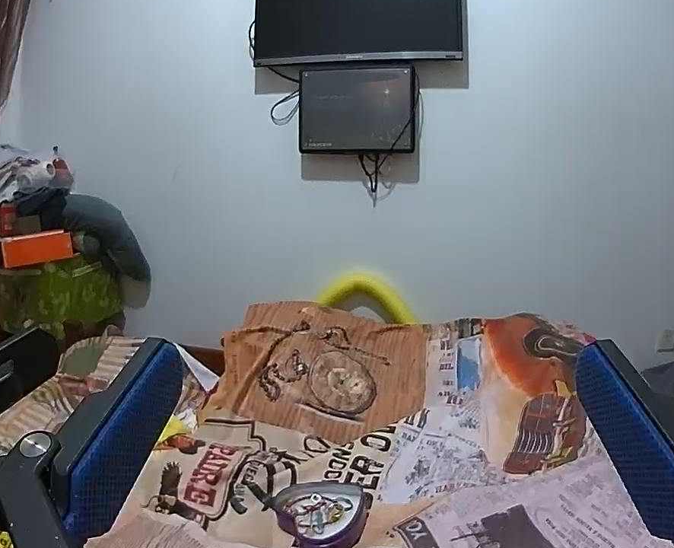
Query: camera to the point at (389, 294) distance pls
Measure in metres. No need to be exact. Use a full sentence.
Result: Looking through the camera, the point at (389, 294) is about 1.68 m away.
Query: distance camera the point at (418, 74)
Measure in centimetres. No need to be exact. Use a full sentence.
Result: Along the camera's viewing axis, the point at (418, 74) is 148 cm out.
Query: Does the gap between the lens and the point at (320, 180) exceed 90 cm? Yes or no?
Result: Yes
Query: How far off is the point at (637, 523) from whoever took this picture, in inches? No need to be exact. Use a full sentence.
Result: From where the picture was taken, the point at (637, 523) is about 15 in away.
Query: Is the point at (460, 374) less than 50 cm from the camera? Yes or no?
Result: No
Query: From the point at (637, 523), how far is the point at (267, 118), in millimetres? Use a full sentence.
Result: A straight line from the point at (637, 523) to the point at (267, 118) would be 1618 mm long.
